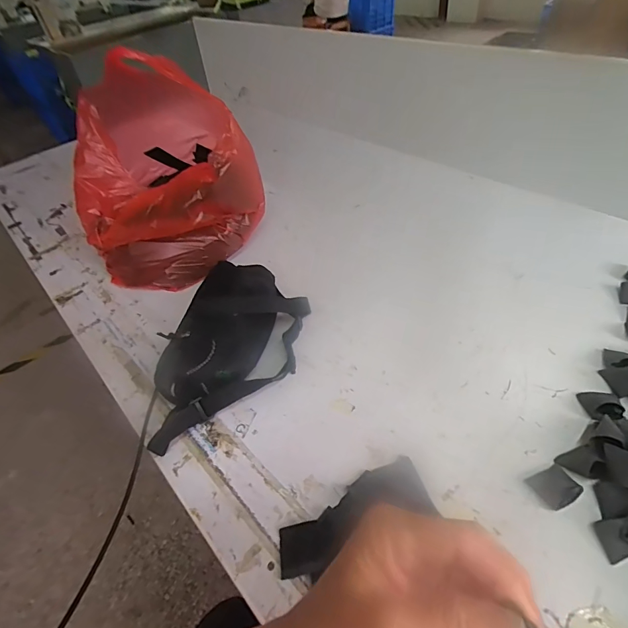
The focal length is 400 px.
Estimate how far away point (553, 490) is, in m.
0.421
